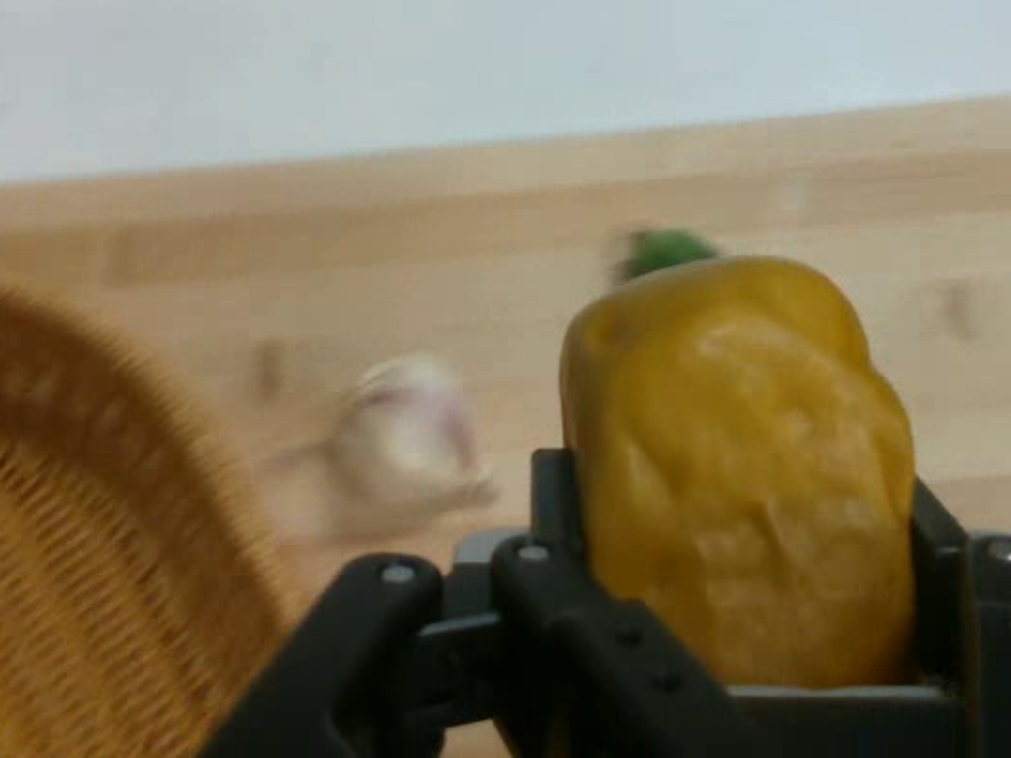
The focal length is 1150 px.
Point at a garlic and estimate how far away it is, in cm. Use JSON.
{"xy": [400, 435], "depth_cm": 38.4}
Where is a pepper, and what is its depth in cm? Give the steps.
Pixel: (741, 471)
Edges: (579, 472), (914, 472)
Size in the image = 914 − 579 = 335 px
Physical size ≈ 4.3 cm
Distance from the camera = focal length × physical size / size in the image = 1150 × 4.3 / 335 = 14.8 cm
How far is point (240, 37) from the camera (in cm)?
43.7
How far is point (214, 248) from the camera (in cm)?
41.8
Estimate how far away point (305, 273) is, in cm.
41.6
